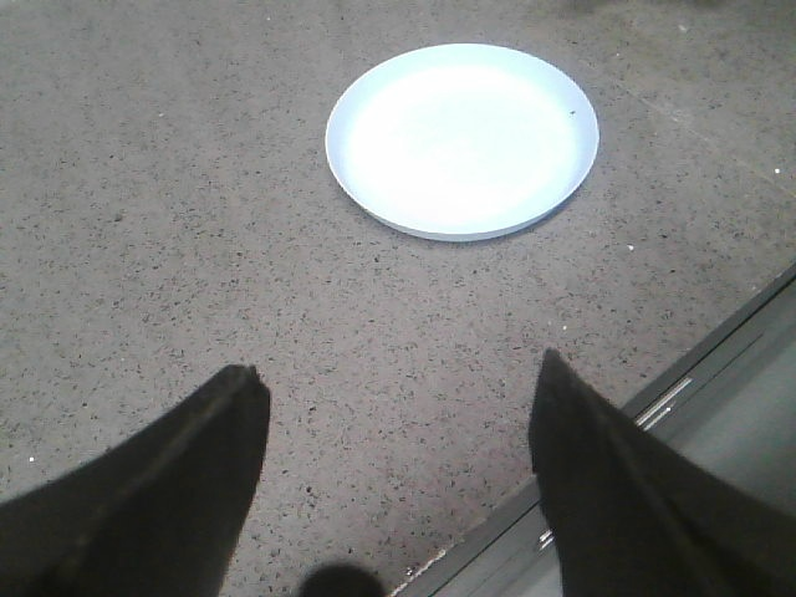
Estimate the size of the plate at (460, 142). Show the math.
Physical size ~ 18.2 cm
Edge pixels: (326, 142), (597, 142)
Size in pixels = 597 - 326 = 271 px
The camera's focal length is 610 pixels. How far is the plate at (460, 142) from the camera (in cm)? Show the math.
Depth = focal length * physical size / size in pixels = 610 * 18.2 / 271 = 41.0 cm
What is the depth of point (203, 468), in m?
0.090
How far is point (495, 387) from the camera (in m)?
0.328
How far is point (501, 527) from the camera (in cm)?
28.9
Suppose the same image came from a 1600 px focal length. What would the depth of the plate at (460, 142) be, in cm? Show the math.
Depth = focal length * physical size / size in pixels = 1600 * 18.2 / 271 = 107.5 cm
